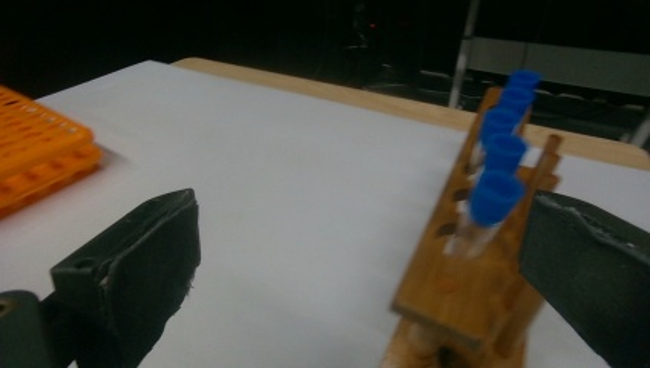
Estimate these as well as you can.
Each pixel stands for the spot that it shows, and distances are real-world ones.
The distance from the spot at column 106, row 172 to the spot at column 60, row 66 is 0.76 meters.
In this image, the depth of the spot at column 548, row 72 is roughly 1.44 meters.
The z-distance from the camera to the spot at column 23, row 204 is 0.32 meters.
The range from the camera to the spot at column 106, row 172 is 0.36 meters.
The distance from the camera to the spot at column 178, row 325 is 0.22 meters.
